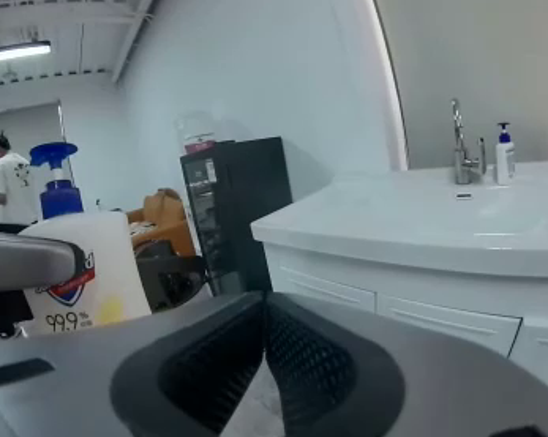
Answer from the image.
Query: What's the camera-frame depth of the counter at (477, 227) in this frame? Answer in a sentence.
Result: The counter at (477, 227) is at a depth of 38.0 cm.
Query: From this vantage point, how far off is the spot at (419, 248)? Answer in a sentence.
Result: The z-distance from the camera to the spot at (419, 248) is 39.4 cm.
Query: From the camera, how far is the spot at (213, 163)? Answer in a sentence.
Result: The distance between the lens and the spot at (213, 163) is 94.2 cm.
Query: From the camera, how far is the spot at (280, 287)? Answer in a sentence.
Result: In this image, the depth of the spot at (280, 287) is roughly 74.4 cm.
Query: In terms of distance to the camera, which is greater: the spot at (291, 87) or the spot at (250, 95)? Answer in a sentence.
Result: Of the pair the spot at (291, 87) and the spot at (250, 95), the one farther out is the spot at (250, 95).
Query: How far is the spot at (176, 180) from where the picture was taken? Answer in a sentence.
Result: The camera is separated from the spot at (176, 180) by 227.5 cm.
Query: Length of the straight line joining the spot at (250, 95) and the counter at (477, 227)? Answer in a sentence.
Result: The straight-line distance between the spot at (250, 95) and the counter at (477, 227) is 118.8 cm.
